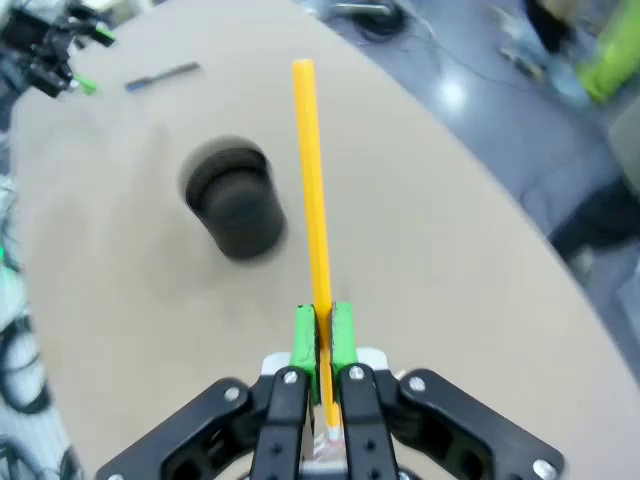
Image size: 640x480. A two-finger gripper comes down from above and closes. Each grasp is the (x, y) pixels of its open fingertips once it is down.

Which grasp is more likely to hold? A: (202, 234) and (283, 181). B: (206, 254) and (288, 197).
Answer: A

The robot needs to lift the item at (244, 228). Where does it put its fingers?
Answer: [[190, 216], [274, 172]]

